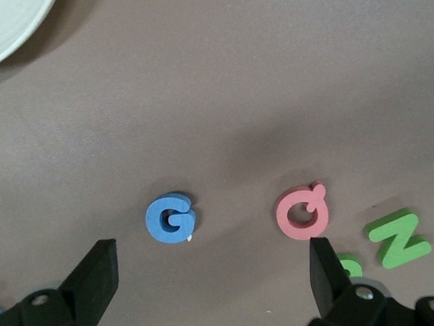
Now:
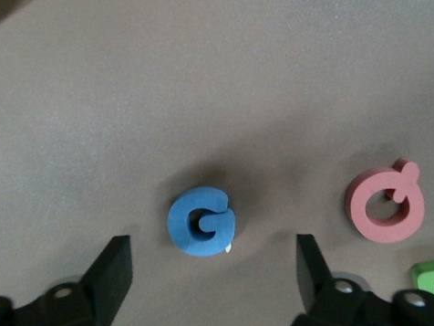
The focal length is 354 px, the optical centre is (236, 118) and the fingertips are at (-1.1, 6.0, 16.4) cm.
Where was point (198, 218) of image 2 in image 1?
[168, 216]
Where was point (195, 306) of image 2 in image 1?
[163, 279]
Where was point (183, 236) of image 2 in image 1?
[156, 227]
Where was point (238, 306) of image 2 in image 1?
[195, 281]
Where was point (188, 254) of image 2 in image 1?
[159, 241]
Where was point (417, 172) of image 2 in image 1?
[324, 191]
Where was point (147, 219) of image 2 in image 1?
[130, 214]
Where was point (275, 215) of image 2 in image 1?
[225, 215]
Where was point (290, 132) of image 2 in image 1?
[239, 156]
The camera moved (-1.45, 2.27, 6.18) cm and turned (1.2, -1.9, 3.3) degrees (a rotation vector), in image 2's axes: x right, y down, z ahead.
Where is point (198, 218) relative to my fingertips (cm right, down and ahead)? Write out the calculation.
Match in image 1: (168, 216)
Lens distortion: small
Without the rotation = (168, 216) rotated by (-1.2, 1.9, -3.3) degrees = (186, 227)
Disparity in x = 186 − 198 = -12 px
Pixels from centre = 186 − 236 = -50 px
Depth = (focal length × move right − pixels from centre × move ahead) / disparity = (354 × (-1.45) − (-50) × 6.18) / (-12) = (-513.3 − (-309)) / (-12) = -204.3 / (-12) = 17.0 cm
Right of the camera = (x − centre x) × depth / focal length = (198 − 236) × 17.0 / 354 = -1.8 cm
Down from the camera = (y − centre y) × depth / focal length = (218 − 118) × 17.0 / 354 = 4.8 cm
Offset = (right, down, depth) − fingertips = (-1.8, 4.8, 17.0) − (-1.1, 6.0, 16.4) = (-0.7, -1.2, 0.6) cm
Between the fingers? maybe
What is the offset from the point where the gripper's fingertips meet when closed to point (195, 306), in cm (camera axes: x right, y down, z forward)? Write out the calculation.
Match in image 1: (163, 279)
Lens distortion: small
Without the rotation = (163, 279) rotated by (-1.2, 1.9, -3.3) degrees = (184, 291)
Disparity in y = 291 − 306 = -15 px
Pixels from centre = 291 − 118 = 173 px
Depth = (focal length × move down − pixels from centre × move ahead) / disparity = (354 × 2.27 − 173 × 6.18) / (-15) = (803.58 − 1069.14) / (-15) = -265.56 / (-15) = 17.7 cm
Right of the camera = (x − centre x) × depth / focal length = (195 − 236) × 17.7 / 354 = -2.0 cm
Down from the camera = (y − centre y) × depth / focal length = (306 − 118) × 17.7 / 354 = 9.4 cm
Offset = (right, down, depth) − fingertips = (-2.0, 9.4, 17.7) − (-1.1, 6.0, 16.4) = (-0.9, 3.4, 1.3) cm
Between the fingers? no
